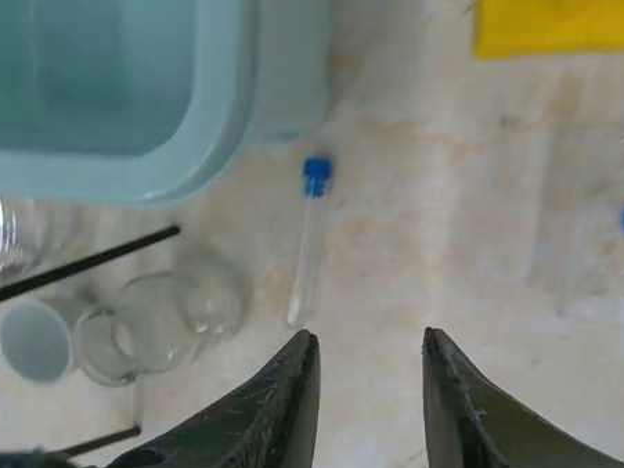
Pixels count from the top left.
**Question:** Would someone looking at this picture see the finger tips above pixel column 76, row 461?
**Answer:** Yes

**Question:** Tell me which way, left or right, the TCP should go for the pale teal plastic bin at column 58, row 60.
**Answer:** Left

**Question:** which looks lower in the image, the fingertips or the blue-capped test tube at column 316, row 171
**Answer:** The fingertips

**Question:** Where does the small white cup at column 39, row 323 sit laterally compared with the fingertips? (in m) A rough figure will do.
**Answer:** Left: 0.17 metres

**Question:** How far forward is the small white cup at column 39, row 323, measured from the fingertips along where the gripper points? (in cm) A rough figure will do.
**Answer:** 9 centimetres

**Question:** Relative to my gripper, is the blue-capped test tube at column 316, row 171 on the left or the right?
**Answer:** Left

